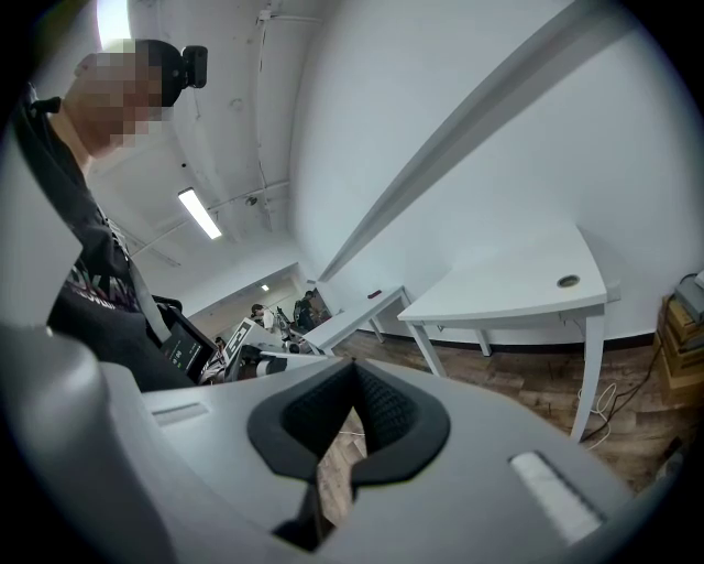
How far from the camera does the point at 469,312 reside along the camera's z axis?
468 mm

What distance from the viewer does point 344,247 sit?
202.4cm

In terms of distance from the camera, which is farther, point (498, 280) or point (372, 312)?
point (372, 312)

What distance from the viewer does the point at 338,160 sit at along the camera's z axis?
4.238ft

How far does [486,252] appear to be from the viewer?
0.81 metres

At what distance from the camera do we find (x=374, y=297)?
1885 mm

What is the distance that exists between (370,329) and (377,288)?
1174 mm

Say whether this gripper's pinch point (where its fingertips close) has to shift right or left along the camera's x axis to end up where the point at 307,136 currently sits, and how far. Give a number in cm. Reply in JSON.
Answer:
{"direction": "left", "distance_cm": 52.3}

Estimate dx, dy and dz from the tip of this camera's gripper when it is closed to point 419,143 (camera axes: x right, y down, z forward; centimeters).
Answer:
(34.4, -76.5, 59.6)

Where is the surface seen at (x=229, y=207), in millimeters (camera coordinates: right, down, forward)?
(-2164, -1214, 2311)

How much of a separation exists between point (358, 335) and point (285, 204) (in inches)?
117.32

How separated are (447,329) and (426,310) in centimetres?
86.7

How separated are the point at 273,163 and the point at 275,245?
200.7 centimetres

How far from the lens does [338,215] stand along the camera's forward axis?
5.605 feet

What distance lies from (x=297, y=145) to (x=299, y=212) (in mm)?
1124

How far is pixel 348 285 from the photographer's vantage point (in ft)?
8.94

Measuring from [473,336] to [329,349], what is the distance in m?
1.12

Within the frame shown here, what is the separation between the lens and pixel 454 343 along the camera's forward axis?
1.30 metres

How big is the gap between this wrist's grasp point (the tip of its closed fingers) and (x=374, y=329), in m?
2.36

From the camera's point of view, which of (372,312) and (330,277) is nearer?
(372,312)

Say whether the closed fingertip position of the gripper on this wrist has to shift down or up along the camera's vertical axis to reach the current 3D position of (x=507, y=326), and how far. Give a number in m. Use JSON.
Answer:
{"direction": "down", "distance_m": 0.089}

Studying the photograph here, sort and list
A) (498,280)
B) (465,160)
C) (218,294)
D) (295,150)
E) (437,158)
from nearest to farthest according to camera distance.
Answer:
(498,280) < (465,160) < (437,158) < (295,150) < (218,294)

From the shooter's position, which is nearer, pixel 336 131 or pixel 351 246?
pixel 336 131

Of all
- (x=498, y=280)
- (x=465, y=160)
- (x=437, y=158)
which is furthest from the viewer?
(x=437, y=158)

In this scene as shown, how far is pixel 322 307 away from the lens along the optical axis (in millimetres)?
4113

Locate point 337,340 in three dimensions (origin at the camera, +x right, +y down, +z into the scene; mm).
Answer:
(-140, 471, 1202)

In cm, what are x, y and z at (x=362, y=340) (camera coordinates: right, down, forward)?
(11.8, 110.4, 282.7)
